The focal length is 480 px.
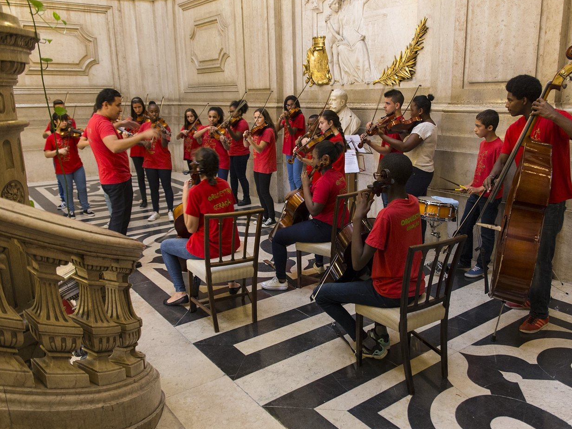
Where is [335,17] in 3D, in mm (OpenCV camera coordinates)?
(686, -2702, 6589)

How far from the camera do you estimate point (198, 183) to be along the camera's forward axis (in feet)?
12.1

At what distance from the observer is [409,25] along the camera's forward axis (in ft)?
18.5

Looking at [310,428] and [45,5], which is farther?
[45,5]

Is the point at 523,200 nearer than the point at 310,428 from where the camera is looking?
No

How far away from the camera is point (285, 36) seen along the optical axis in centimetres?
743

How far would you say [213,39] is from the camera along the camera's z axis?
9.40m

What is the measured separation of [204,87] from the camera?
9913mm

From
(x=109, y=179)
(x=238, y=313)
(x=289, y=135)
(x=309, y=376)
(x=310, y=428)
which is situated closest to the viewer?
(x=310, y=428)

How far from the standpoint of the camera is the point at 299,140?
5.53 m

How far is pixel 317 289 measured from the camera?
308 cm

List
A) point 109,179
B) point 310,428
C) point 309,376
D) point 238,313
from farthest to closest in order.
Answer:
point 109,179 → point 238,313 → point 309,376 → point 310,428

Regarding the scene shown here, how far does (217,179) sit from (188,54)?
7657 mm

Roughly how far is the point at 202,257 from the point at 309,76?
4325 millimetres

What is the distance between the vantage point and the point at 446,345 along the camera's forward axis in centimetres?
291

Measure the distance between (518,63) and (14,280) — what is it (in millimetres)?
4371

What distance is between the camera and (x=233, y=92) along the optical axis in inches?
351

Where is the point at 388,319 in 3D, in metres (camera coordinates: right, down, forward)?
(0.58, 0.59, 2.70)

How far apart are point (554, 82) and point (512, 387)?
1923mm

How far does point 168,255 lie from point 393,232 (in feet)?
6.74

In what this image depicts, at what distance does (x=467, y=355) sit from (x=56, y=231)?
8.56ft

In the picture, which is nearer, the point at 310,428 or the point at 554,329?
the point at 310,428

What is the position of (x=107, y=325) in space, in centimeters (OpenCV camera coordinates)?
(-70, 44, 191)
